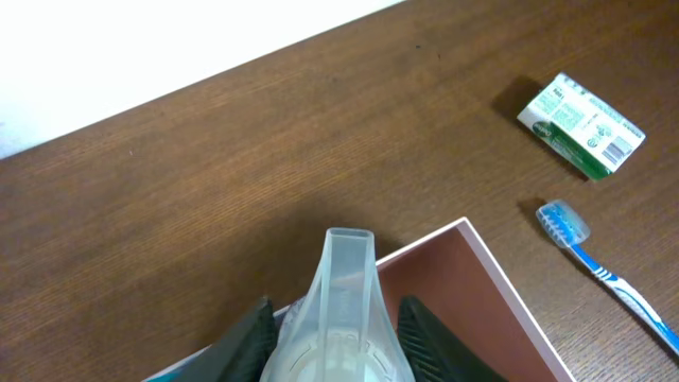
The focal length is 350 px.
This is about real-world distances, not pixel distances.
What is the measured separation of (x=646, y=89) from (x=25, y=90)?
54.0 centimetres

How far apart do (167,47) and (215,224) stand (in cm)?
14.9

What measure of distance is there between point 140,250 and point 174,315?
2.24 inches

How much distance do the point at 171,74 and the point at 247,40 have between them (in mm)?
74

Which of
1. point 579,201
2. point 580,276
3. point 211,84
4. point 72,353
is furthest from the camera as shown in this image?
point 211,84

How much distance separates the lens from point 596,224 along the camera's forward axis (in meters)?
0.283

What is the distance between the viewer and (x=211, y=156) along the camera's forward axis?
0.955 feet

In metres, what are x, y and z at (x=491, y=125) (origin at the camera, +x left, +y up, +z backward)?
(-0.138, 0.060, -0.314)

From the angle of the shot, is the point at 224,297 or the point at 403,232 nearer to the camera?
the point at 224,297

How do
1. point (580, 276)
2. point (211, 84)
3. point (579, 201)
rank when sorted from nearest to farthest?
1. point (580, 276)
2. point (579, 201)
3. point (211, 84)

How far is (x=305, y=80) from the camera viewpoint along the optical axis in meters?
0.324

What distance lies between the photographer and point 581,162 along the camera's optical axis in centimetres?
28.8

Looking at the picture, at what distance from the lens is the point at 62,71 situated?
25.0 centimetres

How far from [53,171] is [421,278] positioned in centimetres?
30.7

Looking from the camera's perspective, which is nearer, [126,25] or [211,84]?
[126,25]

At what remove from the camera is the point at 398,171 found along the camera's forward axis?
293 mm

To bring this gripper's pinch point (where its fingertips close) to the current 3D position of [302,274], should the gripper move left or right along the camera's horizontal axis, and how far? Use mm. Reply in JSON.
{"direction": "left", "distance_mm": 27}

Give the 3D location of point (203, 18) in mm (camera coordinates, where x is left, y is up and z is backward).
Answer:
(109, 137, -271)

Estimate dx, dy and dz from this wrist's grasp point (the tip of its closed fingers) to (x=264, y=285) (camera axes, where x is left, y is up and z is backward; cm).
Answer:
(5.5, -3.6, -15.9)

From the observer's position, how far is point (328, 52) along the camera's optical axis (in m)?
0.338

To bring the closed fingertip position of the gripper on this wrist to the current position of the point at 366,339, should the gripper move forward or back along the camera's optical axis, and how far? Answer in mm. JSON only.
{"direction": "back", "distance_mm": 23}

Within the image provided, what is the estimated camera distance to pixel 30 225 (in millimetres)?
263

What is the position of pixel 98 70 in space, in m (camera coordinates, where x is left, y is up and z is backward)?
(0.187, 0.093, -0.263)

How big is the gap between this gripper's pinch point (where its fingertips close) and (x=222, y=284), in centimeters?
18.3

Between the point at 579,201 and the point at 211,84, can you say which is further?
the point at 211,84

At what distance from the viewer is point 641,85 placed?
339 mm

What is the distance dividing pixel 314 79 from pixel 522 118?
19.2cm
